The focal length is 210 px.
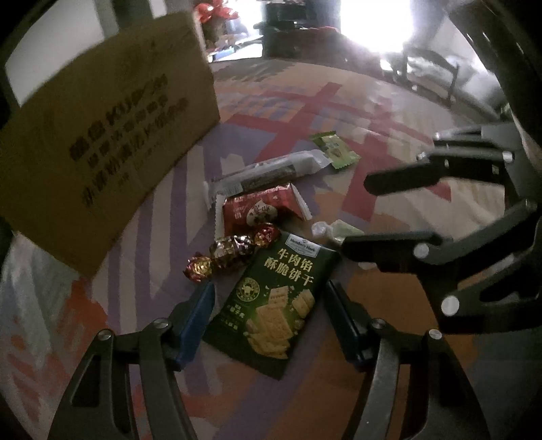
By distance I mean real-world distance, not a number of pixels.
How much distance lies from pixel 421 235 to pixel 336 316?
0.181ft

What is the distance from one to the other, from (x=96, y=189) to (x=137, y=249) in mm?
62

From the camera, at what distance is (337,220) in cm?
13.7

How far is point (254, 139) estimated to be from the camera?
0.666 feet

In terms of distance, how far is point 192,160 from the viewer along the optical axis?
197 millimetres

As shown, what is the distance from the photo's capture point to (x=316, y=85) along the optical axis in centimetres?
27.3

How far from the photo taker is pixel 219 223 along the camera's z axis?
5.48 inches

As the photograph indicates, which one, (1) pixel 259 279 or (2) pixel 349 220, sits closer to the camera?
(1) pixel 259 279

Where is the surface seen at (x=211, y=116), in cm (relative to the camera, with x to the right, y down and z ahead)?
(-6.6, -13.3, 21.1)

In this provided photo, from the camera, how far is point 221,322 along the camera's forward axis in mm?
111

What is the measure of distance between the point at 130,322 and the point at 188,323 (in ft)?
0.281

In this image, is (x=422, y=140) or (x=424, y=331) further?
(x=422, y=140)

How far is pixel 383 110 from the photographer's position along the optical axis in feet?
0.747

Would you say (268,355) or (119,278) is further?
(119,278)

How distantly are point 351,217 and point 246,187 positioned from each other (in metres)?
0.082

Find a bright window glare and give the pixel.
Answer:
(376, 24)

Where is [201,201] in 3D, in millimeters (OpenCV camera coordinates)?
(-57, -24, 167)

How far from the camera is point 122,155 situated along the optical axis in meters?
0.131
